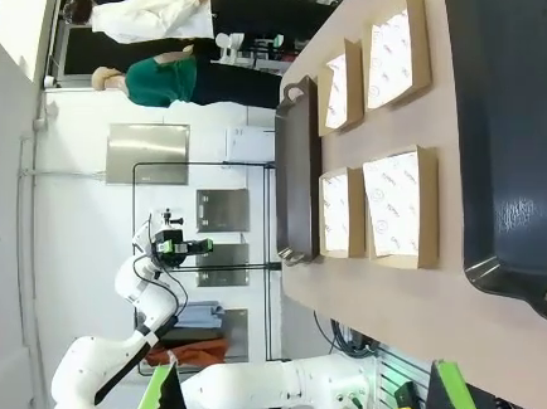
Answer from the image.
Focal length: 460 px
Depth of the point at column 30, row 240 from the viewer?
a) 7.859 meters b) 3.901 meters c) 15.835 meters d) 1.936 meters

b

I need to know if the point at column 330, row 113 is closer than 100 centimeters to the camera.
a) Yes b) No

a

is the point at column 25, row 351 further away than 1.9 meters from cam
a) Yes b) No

a

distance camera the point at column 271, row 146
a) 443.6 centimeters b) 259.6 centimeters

a

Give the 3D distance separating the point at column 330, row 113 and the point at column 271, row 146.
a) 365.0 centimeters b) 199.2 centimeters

a

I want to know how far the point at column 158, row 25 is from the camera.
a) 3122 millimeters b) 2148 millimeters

b

